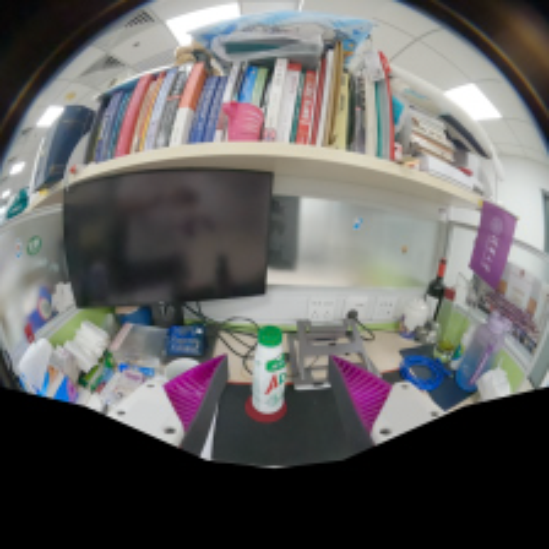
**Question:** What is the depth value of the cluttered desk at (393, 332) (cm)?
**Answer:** 66.1 centimetres.

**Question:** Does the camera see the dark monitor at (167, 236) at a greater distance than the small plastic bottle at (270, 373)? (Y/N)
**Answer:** Y.

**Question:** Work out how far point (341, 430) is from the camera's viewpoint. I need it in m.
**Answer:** 0.327 metres.

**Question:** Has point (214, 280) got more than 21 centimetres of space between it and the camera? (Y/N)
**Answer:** Y.

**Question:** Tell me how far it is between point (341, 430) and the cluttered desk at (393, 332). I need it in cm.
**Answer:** 45.2 centimetres.

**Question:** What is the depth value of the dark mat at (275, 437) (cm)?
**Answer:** 31.8 centimetres.

